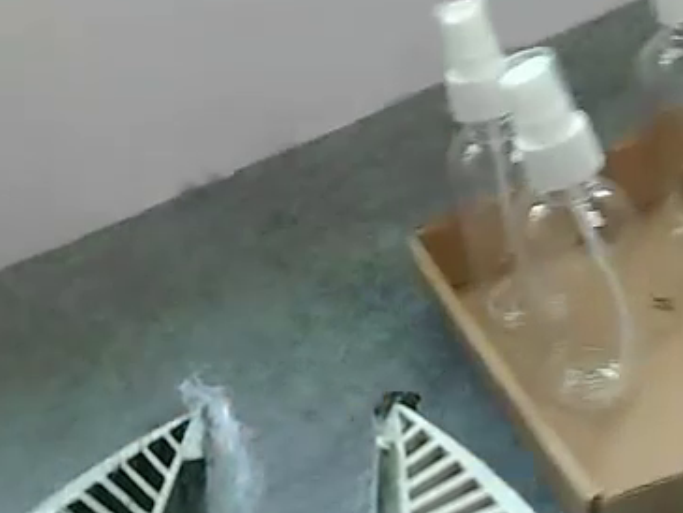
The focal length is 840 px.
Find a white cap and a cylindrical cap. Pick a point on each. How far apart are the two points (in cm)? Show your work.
White cap: at (560, 150), depth ≈ 26.3 cm
Cylindrical cap: at (472, 49), depth ≈ 28.7 cm
Offset across the image ≈ 4.4 cm
Depth offset = 28.7 − 26.3 = 2.4 cm
Straight-line distance = √(offset across the image² + depth offset²) = √(4.4² + 2.4²) = 5.0 cm
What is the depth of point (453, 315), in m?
0.341
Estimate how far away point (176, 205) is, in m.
0.491
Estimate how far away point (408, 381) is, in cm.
35.3
